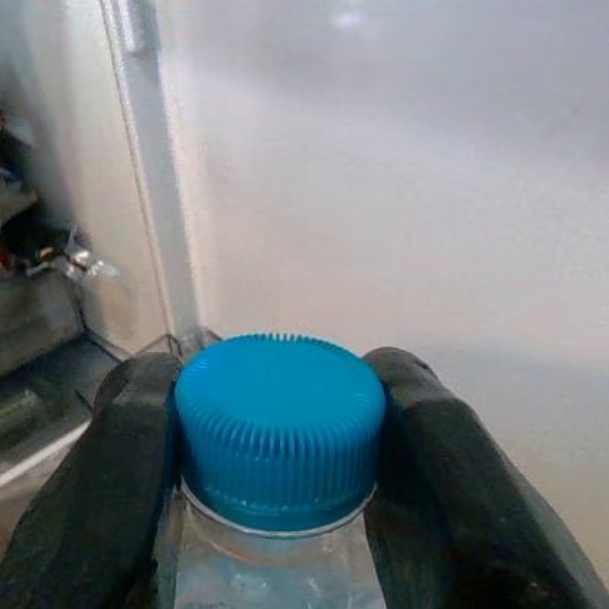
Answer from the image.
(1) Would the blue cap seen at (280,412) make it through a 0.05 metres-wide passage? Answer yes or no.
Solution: Yes
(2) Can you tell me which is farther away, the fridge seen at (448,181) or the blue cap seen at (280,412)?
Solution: fridge
